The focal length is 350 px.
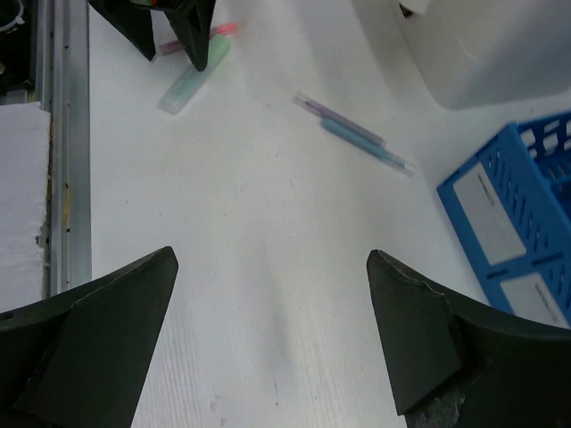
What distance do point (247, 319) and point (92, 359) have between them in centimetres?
24.9

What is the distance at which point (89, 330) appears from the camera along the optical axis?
85mm

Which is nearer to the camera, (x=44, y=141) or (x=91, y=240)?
(x=91, y=240)

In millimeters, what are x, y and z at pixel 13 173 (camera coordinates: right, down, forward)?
(-284, -48, 360)

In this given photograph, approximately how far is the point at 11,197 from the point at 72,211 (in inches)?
2.34

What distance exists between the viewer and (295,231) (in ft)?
1.185

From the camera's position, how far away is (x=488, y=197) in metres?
0.312

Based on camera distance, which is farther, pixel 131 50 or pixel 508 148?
pixel 131 50

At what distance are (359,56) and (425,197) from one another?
0.670 ft

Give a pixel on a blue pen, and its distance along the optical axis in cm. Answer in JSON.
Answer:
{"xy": [366, 147], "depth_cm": 39.3}

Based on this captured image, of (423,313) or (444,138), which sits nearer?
(423,313)

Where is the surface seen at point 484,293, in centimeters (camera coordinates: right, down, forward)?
(20.1, 7.6, 35.2)

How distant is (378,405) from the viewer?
1.018 feet

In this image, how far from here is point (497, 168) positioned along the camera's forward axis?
0.293m

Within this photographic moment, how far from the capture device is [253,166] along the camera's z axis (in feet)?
1.258

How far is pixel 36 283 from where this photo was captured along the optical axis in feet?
1.057

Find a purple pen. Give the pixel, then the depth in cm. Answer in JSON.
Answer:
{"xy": [345, 122], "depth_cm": 40.2}

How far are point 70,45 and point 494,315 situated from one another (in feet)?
1.754

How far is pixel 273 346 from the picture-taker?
32.2 cm
